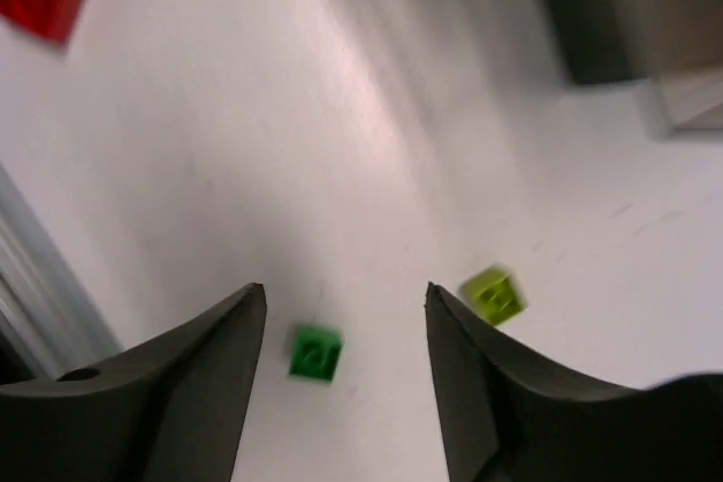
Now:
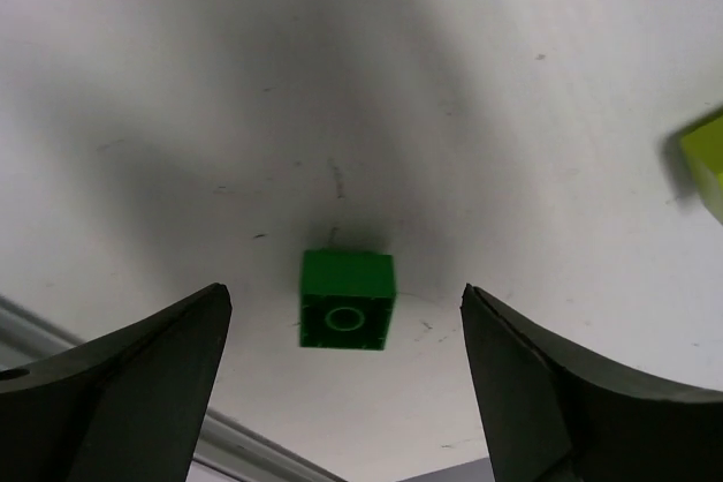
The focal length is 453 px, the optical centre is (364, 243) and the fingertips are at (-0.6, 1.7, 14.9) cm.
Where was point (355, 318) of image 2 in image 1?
[321, 358]
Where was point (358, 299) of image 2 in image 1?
[325, 345]
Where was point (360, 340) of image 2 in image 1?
[321, 374]
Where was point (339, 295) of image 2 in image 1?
[316, 341]
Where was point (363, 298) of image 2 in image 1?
[327, 345]
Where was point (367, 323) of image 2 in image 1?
[327, 362]
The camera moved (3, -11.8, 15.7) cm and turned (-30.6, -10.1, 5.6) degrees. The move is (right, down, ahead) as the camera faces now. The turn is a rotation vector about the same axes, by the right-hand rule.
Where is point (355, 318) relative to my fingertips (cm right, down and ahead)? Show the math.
In image 1: (321, 358)
Lens distortion: small
Corrected for the turn = (321, 358) rotated by (30.6, 10.1, -5.6) degrees = (402, 109)
Shift in y = 109 - 318 = -209 px
Pixels from centre = 109 - 243 = -134 px
Depth = (focal length * move down - pixels from centre * move ahead) / shift = (453 * (-11.8) - (-134) * 15.7) / (-209) = (-5345.4 - (-2103.8)) / (-209) = -3241.6 / (-209) = 15.5 cm
Right of the camera = (x - centre x) * depth / focal length = (355 - 364) * 15.5 / 453 = -0.3 cm
Down from the camera = (y - centre y) * depth / focal length = (318 - 243) * 15.5 / 453 = 2.6 cm
From the fingertips = (right, down, depth) - fingertips = (-0.3, 2.6, 15.5) - (-0.6, 1.7, 14.9) = (0.3, 0.9, 0.6) cm
Would the fingertips close on that exact spot? maybe
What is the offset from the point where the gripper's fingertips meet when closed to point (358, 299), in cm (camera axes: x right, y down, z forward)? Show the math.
In image 1: (325, 345)
Lens distortion: small
Corrected for the turn = (325, 345) rotated by (30.6, 10.1, -5.6) degrees = (405, 96)
Shift in y = 96 - 299 = -203 px
Pixels from centre = 96 - 243 = -147 px
Depth = (focal length * move down - pixels from centre * move ahead) / shift = (453 * (-11.8) - (-147) * 15.7) / (-203) = (-5345.4 - (-2307.9)) / (-203) = -3037.5 / (-203) = 15.0 cm
Right of the camera = (x - centre x) * depth / focal length = (358 - 364) * 15.0 / 453 = -0.2 cm
Down from the camera = (y - centre y) * depth / focal length = (299 - 243) * 15.0 / 453 = 1.9 cm
From the fingertips = (right, down, depth) - fingertips = (-0.2, 1.9, 15.0) - (-0.6, 1.7, 14.9) = (0.4, 0.2, 0.1) cm
Would the fingertips close on that exact spot? yes
